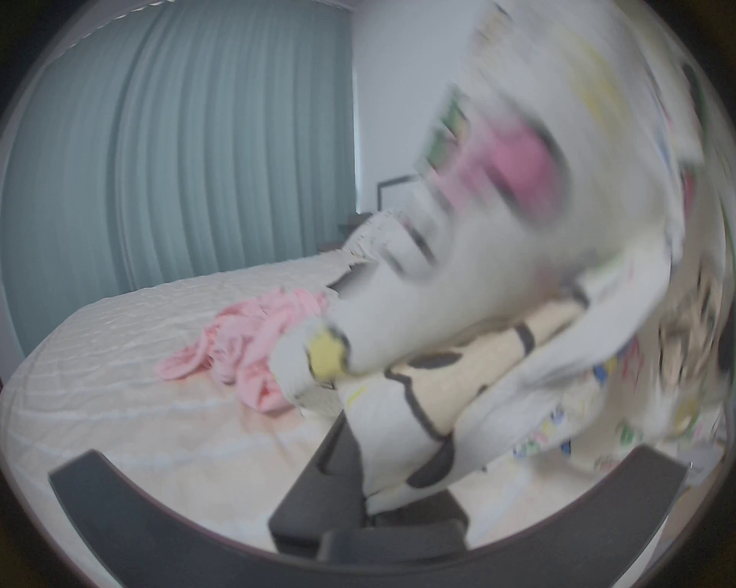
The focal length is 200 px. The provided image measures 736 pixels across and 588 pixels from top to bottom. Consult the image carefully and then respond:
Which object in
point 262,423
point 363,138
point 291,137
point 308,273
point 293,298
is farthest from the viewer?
point 363,138

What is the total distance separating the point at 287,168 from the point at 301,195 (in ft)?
0.71

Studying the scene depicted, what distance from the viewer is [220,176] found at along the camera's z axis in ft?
3.06

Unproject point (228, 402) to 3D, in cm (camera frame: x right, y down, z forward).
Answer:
(-16.8, 13.1, 19.1)

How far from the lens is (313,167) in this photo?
130.6 cm

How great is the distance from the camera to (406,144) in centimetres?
98.6

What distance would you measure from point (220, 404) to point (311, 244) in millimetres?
1431

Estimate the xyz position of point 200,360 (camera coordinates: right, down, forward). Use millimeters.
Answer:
(-247, 98, 232)

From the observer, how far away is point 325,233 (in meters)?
1.56

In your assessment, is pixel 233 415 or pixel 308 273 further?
pixel 308 273

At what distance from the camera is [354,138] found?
4.470 feet

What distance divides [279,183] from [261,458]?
4.752ft

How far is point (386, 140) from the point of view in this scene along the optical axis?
3.631 feet

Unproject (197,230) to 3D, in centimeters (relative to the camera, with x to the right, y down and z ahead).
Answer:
(-102.6, -38.6, 94.2)

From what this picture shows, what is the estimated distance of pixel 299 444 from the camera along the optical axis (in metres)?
0.15

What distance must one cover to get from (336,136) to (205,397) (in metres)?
1.76

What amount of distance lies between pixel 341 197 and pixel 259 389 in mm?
1618

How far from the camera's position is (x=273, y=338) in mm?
230

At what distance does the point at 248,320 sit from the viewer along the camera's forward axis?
26.7 centimetres

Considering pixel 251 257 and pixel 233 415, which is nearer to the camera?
pixel 233 415

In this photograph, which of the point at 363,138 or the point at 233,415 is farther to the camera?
the point at 363,138

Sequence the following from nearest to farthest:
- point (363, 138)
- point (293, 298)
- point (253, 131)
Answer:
1. point (293, 298)
2. point (253, 131)
3. point (363, 138)

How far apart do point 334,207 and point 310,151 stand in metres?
0.48
